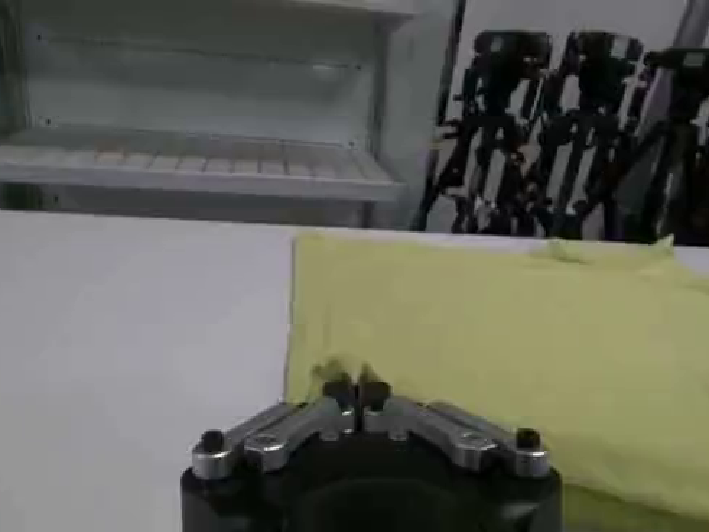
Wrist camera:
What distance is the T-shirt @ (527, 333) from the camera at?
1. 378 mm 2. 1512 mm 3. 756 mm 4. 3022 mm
1
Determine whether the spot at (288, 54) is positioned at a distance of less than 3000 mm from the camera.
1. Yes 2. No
1
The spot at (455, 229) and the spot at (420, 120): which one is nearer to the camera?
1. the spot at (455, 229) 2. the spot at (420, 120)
2
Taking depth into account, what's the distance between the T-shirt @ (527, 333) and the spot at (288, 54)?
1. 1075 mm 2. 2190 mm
1
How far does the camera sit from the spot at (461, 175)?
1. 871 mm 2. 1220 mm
2
